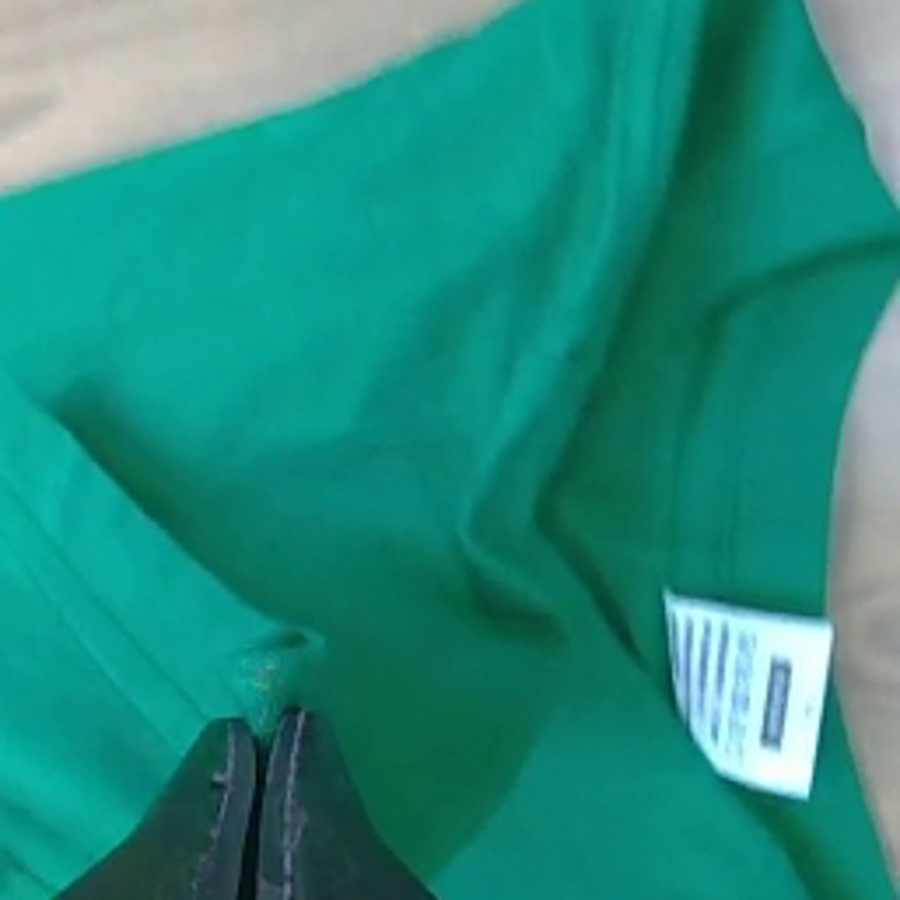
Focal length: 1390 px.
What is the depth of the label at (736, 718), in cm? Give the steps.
Real size ~ 3.1 cm
Edges: (728, 778), (751, 612)
Apparent size = sqrt((751 - 728)**2 + (778 - 612)**2) = 168 px
Distance from the camera = focal length * real size / apparent size = 1390 * 3.1 / 168 = 25.6 cm
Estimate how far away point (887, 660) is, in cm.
25.0
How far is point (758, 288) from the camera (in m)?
0.246
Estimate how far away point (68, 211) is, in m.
0.302
